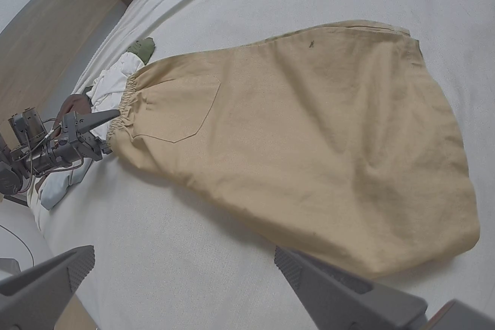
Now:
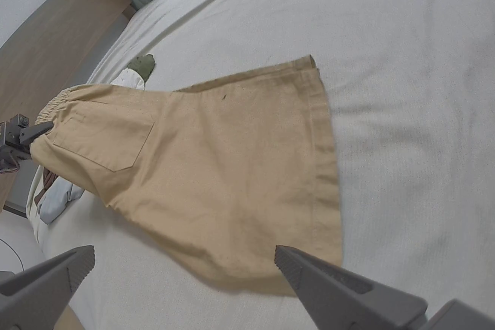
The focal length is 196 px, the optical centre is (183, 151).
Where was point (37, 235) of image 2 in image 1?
[39, 222]
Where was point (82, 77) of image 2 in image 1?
[81, 63]
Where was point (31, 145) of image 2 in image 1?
moved
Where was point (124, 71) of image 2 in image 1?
[124, 55]
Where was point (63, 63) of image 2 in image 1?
[61, 50]
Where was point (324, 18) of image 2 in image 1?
[325, 0]
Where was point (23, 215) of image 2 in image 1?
[23, 203]
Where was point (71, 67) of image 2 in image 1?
[69, 54]
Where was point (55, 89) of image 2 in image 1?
[54, 77]
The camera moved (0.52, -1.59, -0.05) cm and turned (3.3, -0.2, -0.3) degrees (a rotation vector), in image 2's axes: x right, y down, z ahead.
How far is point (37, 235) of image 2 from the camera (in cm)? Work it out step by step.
Match in image 1: (39, 222)
Lens distortion: too large to triangulate
Estimated depth ≈ 54.7 cm
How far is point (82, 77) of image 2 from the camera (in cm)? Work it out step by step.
Match in image 1: (81, 63)
Lens distortion: too large to triangulate
Estimated depth ≈ 98.1 cm
